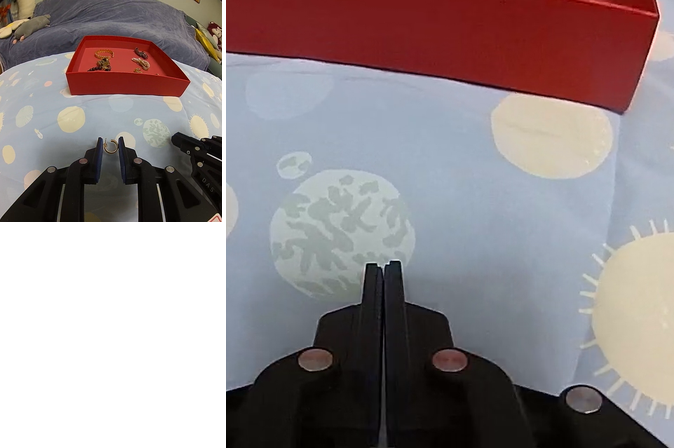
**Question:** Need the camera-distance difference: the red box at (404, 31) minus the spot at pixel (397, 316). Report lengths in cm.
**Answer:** 6.2

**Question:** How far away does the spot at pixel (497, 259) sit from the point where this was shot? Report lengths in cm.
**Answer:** 14.2

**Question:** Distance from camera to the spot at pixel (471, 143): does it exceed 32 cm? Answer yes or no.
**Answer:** No.

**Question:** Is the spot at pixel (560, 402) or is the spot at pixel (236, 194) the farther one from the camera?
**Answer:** spot at pixel (236, 194)

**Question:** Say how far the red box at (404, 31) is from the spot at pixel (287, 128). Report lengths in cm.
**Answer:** 6.4

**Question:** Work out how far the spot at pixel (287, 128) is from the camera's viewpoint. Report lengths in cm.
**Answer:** 16.9

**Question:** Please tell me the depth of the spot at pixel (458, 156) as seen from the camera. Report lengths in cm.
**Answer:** 16.2

